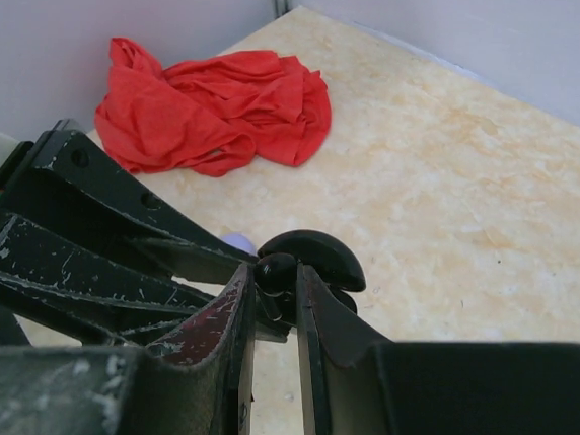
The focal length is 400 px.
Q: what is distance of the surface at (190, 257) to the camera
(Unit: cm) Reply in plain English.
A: It's roughly 18.5 cm from the lens.
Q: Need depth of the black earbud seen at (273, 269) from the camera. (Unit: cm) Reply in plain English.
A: 14.2 cm, roughly.
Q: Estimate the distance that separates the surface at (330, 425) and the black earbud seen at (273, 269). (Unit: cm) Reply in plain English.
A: roughly 8.3 cm
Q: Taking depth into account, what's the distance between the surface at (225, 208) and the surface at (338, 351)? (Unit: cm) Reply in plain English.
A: Close to 46.2 cm.
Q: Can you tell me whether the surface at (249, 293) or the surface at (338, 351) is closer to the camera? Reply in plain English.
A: Looks like the surface at (338, 351).
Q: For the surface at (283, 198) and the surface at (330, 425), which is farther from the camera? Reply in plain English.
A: The surface at (283, 198), it's more distant.
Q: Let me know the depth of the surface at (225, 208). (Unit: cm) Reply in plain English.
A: About 52.3 cm.
